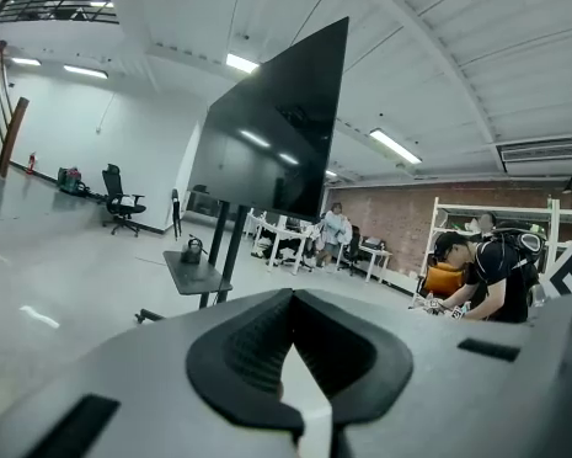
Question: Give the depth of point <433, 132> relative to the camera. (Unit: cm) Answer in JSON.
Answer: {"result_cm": 225}

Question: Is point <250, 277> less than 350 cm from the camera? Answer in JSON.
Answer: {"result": true}

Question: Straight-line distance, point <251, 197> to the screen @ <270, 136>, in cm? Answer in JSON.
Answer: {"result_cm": 23}

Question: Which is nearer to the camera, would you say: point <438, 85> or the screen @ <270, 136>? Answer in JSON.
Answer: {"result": "screen @ <270, 136>"}

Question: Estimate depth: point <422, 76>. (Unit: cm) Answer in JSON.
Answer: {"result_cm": 134}

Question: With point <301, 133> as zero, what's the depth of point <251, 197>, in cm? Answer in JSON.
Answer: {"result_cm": 17}

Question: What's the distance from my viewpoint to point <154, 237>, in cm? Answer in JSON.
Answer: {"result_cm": 296}

